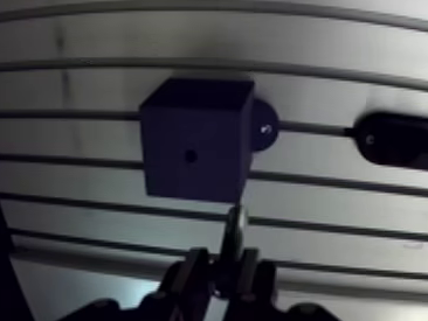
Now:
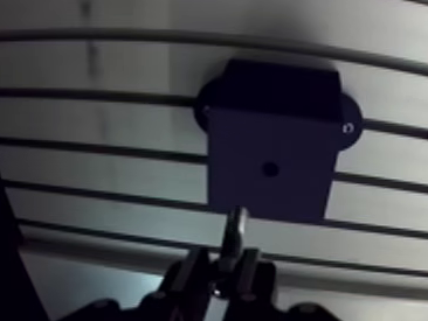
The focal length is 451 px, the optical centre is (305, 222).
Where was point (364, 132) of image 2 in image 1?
[280, 132]
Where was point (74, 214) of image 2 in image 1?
[56, 222]
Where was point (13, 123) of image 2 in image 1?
[7, 141]
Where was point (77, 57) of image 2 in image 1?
[55, 83]
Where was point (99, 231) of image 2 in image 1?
[78, 239]
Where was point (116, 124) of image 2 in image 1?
[86, 139]
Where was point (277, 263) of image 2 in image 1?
hidden
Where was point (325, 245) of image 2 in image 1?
[268, 245]
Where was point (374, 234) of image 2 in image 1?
[310, 231]
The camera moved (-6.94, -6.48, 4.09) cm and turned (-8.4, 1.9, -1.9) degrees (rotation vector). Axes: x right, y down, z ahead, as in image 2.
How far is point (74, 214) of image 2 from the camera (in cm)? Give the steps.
Same point in image 1: (56, 222)
Lens distortion: too large to triangulate
Depth ≈ 38.5 cm
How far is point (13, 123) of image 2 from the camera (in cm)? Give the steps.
Same point in image 1: (7, 141)
Lens distortion: too large to triangulate
Depth ≈ 31.6 cm
